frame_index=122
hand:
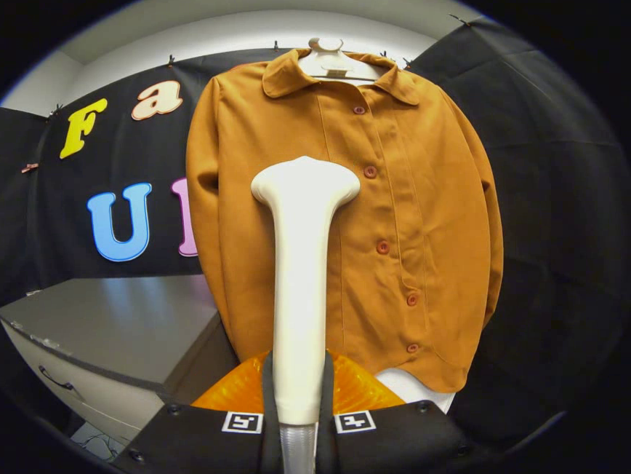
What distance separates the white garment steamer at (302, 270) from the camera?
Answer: Approx. 13.5 centimeters.
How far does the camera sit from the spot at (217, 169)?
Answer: Approx. 25.8 centimeters.
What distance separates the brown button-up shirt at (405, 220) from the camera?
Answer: Approx. 27.5 centimeters.
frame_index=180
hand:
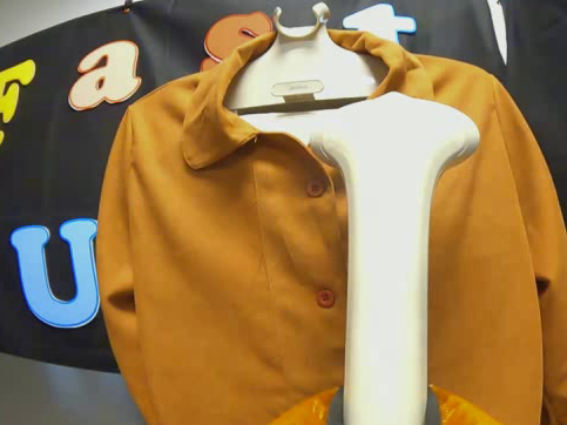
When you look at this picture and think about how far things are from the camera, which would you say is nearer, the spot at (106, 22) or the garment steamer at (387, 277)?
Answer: The garment steamer at (387, 277).
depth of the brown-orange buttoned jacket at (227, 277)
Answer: Approx. 32.0 centimeters.
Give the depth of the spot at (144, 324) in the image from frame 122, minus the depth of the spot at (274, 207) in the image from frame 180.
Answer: -12.9 centimeters.
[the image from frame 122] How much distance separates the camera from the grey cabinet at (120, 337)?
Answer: Approx. 15.6 centimeters.
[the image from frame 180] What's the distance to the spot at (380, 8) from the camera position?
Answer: Approx. 95.9 centimeters.
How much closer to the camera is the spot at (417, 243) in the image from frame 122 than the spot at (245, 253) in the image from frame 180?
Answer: 4.5 centimeters.
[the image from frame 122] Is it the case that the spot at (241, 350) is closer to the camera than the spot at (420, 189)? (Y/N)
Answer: Y.
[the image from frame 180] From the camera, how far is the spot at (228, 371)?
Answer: Approx. 30.5 centimeters.
